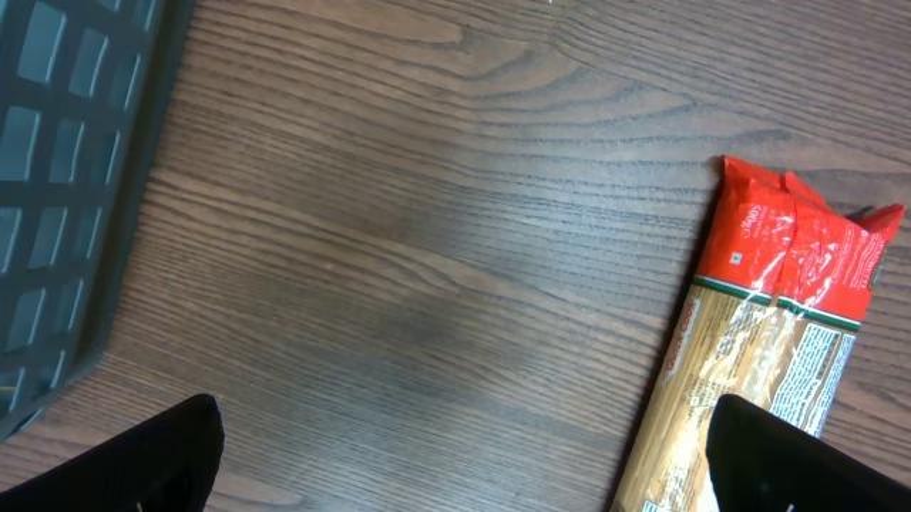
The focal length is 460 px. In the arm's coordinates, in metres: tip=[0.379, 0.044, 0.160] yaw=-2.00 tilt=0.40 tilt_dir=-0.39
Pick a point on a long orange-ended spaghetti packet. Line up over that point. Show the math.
Long orange-ended spaghetti packet: pixel (777, 342)
Spot straight below the gripper: (459, 299)
Error right in the picture ≈ 0.158 m
Error up in the picture ≈ -0.013 m
Picture right, in the arm's axes = (cos(yaw), sin(yaw)) = (cos(-2.00), sin(-2.00)) = (-0.416, -0.909)
Picture up, in the arm's axes = (-sin(yaw), cos(yaw)) = (0.909, -0.416)
Move = error right * picture right + error up * picture up = 0.158 * (-0.416, -0.909) + (-0.013) * (0.909, -0.416) = (-0.078, -0.138) m
New position = tip + move = (0.379, 0.044) + (-0.078, -0.138) = (0.301, -0.094) m
Length of the move = sqrt((-0.078)^2 + (-0.138)^2) = 0.159 m
Lined up to begin with (within 0.02 m)? 0.159 >= 0.02, so no
